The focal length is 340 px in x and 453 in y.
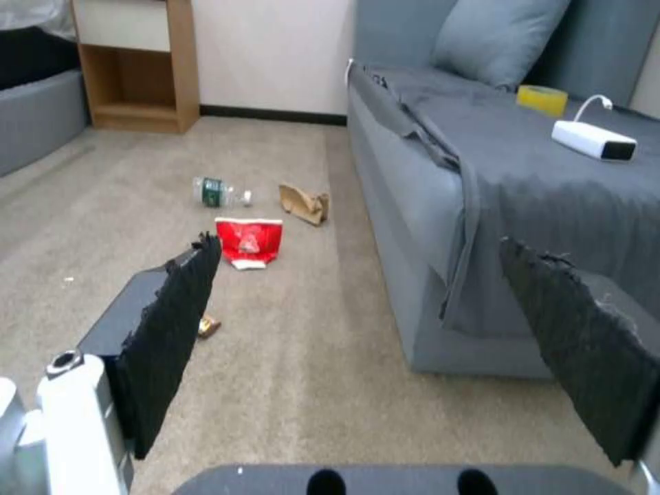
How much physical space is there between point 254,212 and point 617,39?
44.02 inches

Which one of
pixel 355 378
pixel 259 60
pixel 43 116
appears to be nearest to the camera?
pixel 355 378

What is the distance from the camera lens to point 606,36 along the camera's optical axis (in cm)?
96.9

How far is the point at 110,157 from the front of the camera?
4.259ft

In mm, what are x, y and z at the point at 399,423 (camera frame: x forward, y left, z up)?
(555, -113, -219)

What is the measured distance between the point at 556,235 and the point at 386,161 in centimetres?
37.6

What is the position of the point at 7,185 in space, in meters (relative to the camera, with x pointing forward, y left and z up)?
(1.054, 1.021, 0.146)

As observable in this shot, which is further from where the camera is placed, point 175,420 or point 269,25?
point 269,25

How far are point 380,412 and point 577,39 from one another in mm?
1103

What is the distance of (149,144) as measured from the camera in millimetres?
1455

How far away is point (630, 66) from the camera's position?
37.60 inches

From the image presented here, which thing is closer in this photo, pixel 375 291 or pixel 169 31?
pixel 375 291

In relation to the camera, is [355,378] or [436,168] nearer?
[436,168]

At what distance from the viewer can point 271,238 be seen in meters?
0.85

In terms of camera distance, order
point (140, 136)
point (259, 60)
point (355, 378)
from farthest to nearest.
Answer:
point (259, 60) > point (140, 136) > point (355, 378)

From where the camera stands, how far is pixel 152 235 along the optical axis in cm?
91.0

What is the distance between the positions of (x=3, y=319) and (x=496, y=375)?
95.0 centimetres

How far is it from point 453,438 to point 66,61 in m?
1.80

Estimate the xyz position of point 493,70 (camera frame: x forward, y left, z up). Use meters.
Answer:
(1.104, -0.538, 0.440)

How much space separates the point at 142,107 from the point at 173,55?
288 mm

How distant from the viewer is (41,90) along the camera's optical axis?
122.6 centimetres

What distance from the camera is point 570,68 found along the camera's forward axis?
3.549ft

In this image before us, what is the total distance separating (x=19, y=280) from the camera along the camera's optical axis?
2.389ft
